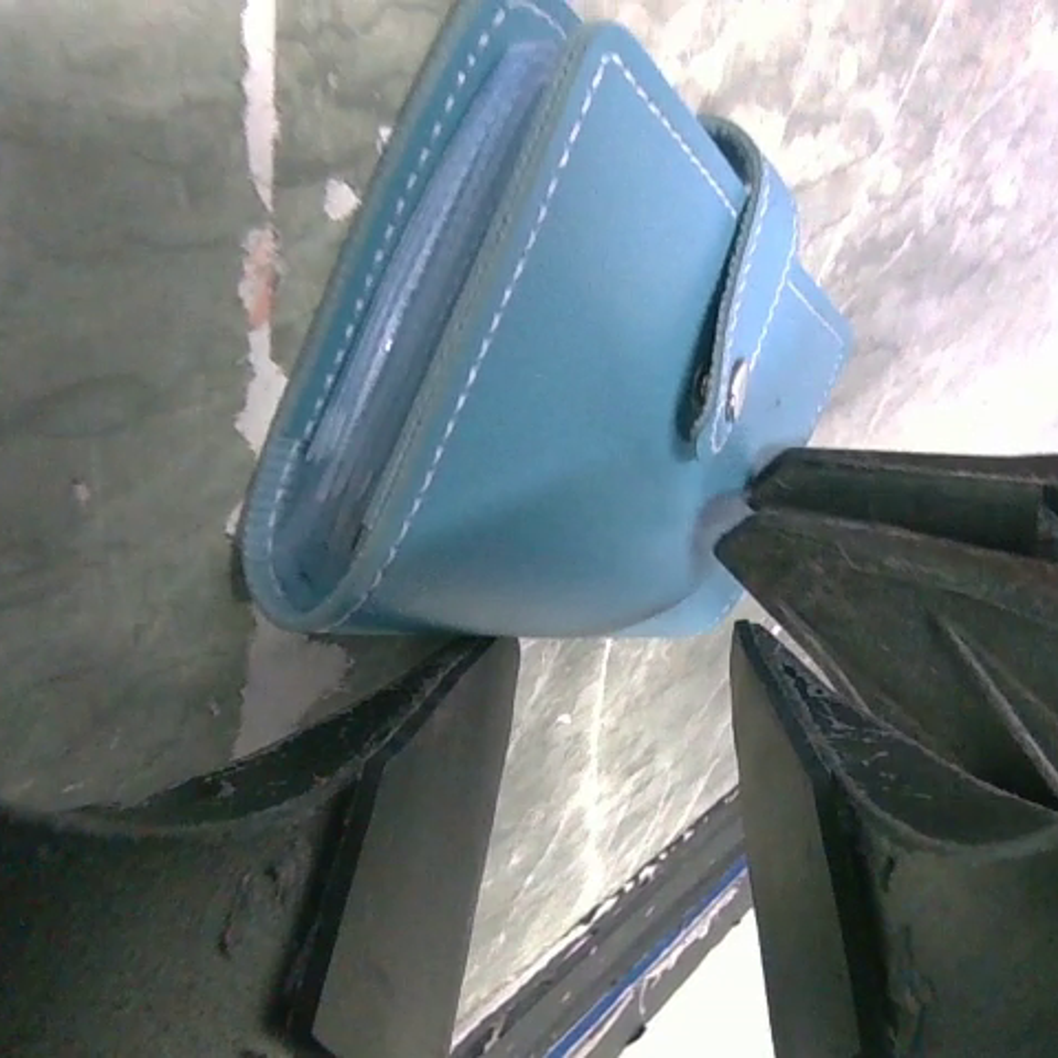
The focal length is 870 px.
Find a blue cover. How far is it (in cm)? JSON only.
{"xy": [574, 336], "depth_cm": 10.2}
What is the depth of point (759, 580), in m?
0.142
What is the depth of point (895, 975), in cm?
6.2
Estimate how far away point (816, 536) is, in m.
0.136
